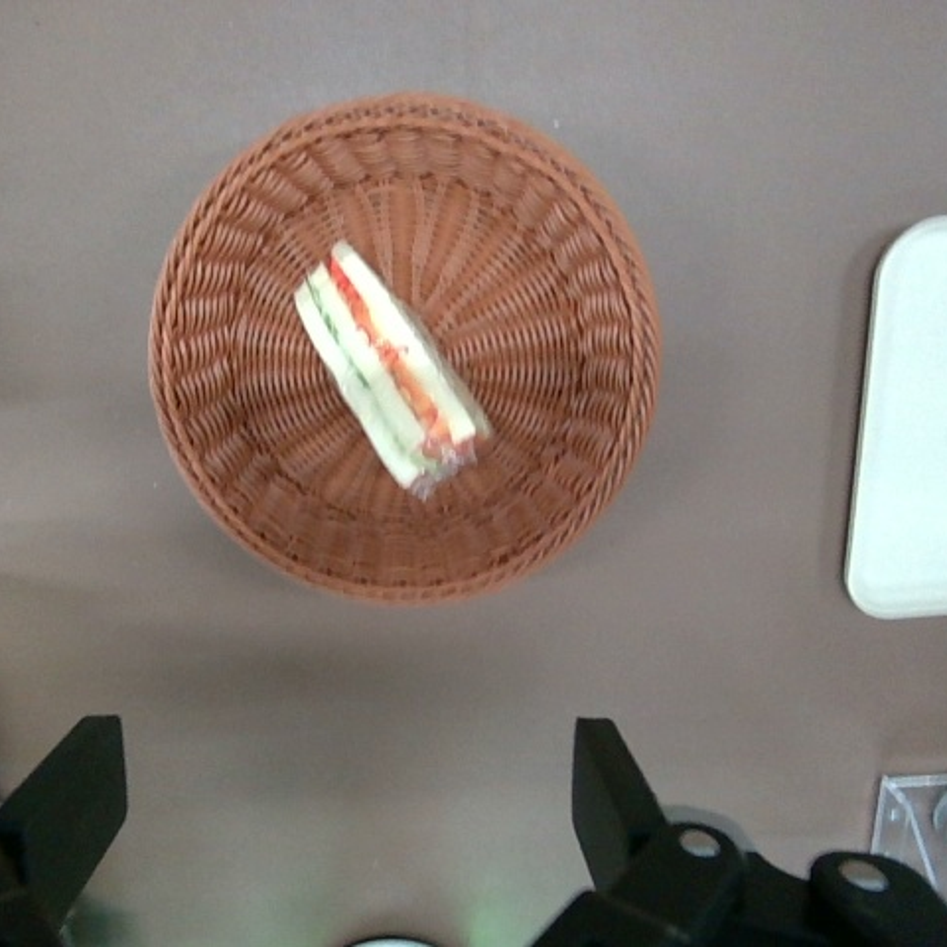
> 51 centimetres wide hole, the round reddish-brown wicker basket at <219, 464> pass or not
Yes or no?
Yes
